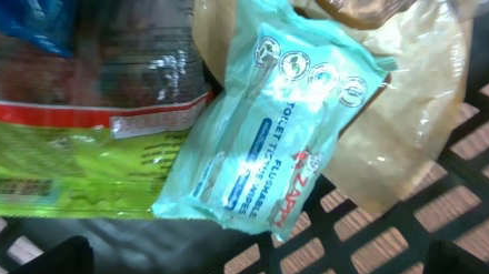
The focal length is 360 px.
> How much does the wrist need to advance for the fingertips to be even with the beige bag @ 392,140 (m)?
0.097
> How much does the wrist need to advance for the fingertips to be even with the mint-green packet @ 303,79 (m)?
0.089
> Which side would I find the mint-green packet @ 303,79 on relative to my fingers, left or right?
right
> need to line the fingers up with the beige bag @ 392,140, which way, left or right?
right
